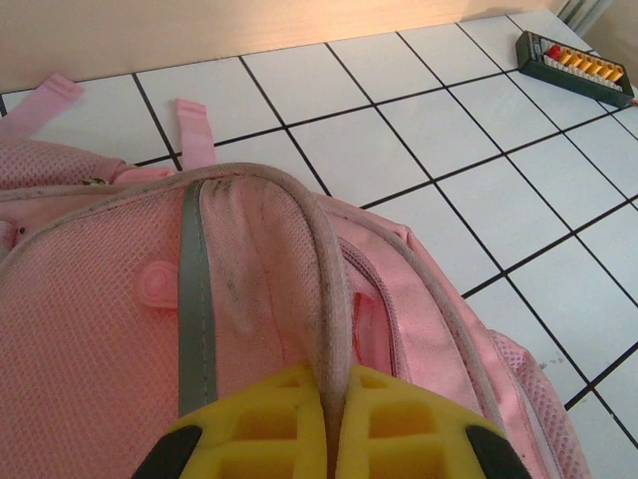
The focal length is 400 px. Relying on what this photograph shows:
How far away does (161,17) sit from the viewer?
0.314m

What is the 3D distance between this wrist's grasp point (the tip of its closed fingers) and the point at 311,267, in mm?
29

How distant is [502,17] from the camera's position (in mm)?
538

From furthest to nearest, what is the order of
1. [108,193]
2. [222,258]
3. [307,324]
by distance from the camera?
[108,193] → [222,258] → [307,324]

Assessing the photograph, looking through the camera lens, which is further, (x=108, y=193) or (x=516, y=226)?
(x=516, y=226)

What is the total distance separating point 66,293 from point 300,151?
0.210 metres

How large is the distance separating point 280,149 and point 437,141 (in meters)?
0.157

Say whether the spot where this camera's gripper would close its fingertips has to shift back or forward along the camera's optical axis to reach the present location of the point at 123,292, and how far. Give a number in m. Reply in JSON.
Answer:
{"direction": "forward", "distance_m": 0.099}

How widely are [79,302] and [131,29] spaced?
0.762 feet

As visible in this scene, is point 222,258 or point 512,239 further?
point 512,239

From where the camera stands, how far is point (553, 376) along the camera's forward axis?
28.6 centimetres

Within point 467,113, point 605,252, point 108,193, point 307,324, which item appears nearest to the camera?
point 307,324

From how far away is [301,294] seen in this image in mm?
99

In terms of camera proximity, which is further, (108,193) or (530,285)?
(530,285)

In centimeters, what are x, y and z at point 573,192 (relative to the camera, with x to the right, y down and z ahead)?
(25.7, -5.0, 39.2)

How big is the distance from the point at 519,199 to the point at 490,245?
0.072m

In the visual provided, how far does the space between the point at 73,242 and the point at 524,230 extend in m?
0.347

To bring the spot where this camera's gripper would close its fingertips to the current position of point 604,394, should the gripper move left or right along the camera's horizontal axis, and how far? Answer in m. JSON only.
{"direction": "right", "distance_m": 0.210}

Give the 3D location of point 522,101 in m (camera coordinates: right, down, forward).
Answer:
(0.237, -0.162, 0.451)

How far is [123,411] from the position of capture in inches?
7.01

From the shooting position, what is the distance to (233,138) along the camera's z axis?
1.084ft

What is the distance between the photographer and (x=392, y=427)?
7.2 cm

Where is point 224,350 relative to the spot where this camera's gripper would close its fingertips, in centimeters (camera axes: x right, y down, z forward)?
(-4.1, 1.3, 7.7)

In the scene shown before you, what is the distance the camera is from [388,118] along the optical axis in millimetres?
385

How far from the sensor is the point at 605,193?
1.321 feet

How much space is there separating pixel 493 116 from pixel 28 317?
17.42 inches

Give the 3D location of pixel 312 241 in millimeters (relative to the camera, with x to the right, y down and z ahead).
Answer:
(-1, 0, 105)
